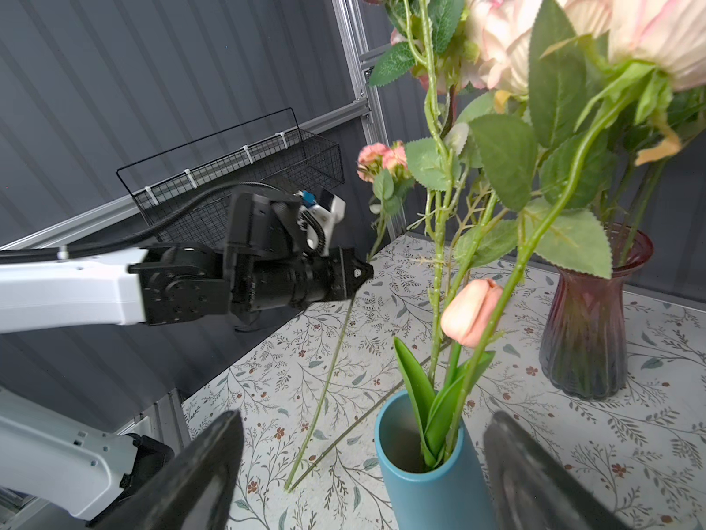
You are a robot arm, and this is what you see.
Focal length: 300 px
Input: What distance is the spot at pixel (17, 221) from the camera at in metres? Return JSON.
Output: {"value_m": 0.509}
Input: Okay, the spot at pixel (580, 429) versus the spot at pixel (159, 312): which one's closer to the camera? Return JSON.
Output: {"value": "spot at pixel (159, 312)"}
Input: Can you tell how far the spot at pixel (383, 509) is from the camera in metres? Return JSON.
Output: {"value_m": 0.386}
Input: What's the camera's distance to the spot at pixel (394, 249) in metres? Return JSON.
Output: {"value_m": 0.898}
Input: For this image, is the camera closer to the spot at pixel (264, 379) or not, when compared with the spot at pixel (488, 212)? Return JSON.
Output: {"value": false}
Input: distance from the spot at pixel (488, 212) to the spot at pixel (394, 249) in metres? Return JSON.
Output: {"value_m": 0.718}
